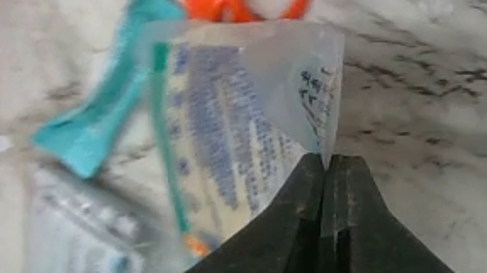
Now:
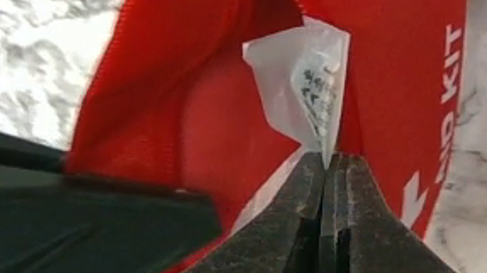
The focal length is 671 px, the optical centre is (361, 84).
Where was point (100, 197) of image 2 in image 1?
out of view
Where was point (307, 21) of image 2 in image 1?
out of view
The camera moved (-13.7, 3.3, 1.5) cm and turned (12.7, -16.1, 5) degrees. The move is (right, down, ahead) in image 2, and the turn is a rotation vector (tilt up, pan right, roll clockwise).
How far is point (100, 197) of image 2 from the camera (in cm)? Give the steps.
Same point in image 1: out of view, so can't triangulate
Estimated depth ≈ 17.1 cm
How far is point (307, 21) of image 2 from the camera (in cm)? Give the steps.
Same point in image 1: out of view, so can't triangulate
Estimated depth ≈ 14.7 cm
